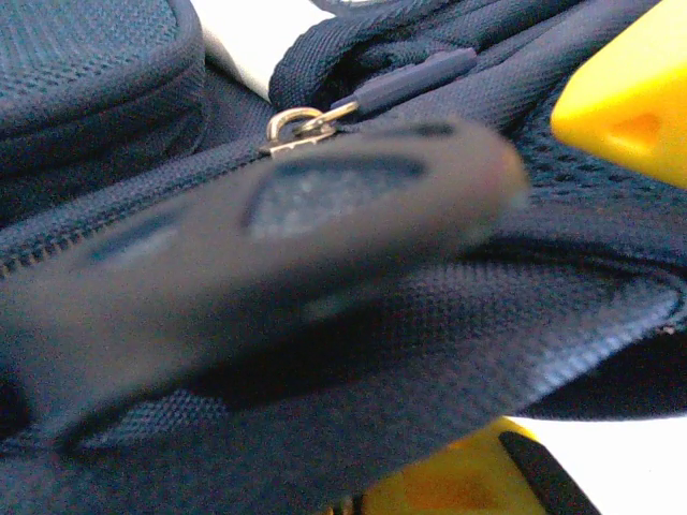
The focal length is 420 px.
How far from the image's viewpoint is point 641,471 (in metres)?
0.188

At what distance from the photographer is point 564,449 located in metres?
0.186

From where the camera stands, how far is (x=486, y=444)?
0.061 metres

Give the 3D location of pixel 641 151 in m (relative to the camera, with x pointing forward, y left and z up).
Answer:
(0.049, -0.035, 0.012)

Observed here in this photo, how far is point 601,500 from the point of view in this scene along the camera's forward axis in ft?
0.587

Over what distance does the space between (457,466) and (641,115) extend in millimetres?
50

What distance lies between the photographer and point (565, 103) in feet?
0.193

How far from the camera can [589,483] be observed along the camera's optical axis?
0.181 m

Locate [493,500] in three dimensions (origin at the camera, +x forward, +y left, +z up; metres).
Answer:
(0.052, -0.019, -0.030)

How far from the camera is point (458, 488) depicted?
59mm

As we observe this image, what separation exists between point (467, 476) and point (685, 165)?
0.048m

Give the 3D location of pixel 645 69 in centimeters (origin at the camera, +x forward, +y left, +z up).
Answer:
(4.7, -3.5, 2.1)

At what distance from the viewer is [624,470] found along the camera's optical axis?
18.7cm

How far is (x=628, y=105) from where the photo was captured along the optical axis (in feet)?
0.156
